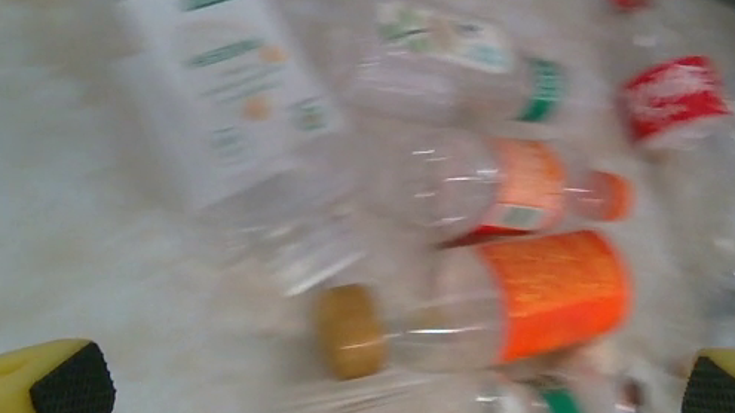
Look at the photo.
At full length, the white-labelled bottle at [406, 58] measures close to 0.145 m.
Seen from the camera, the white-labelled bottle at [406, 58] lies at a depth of 0.290 m.
